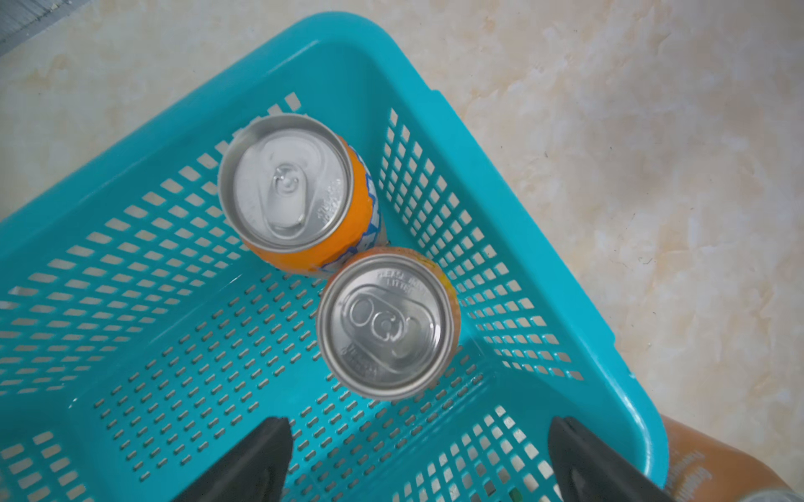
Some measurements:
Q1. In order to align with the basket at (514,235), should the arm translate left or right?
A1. Right.

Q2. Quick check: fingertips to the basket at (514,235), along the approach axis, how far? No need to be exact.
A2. I'd say 5 centimeters.

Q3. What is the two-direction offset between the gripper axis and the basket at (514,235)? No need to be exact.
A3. Move the gripper 5 centimeters to the right and 4 centimeters up.

